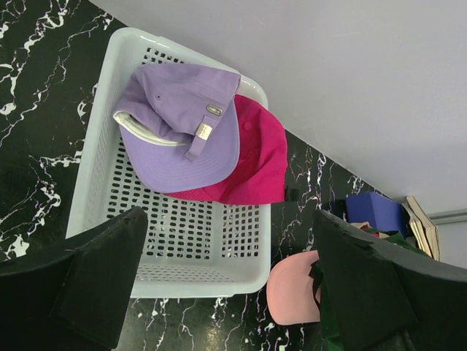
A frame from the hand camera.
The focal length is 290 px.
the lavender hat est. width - 16.7 centimeters
